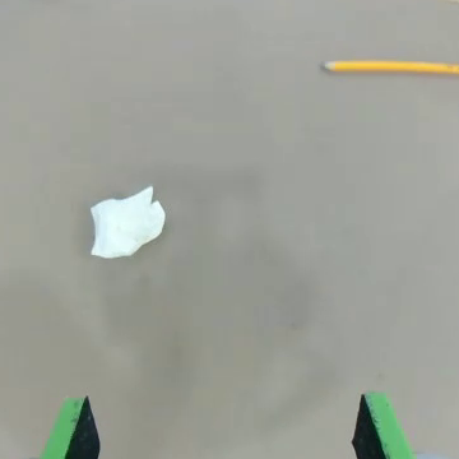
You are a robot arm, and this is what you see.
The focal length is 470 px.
1. will need to grip the crumpled paper, how wide is it
In mm, please. Return JSON.
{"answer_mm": 55}
2. How far from the crumpled paper near [126, 225] is the pencil near [409, 68]? In mm, please. Return JSON.
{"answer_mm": 275}
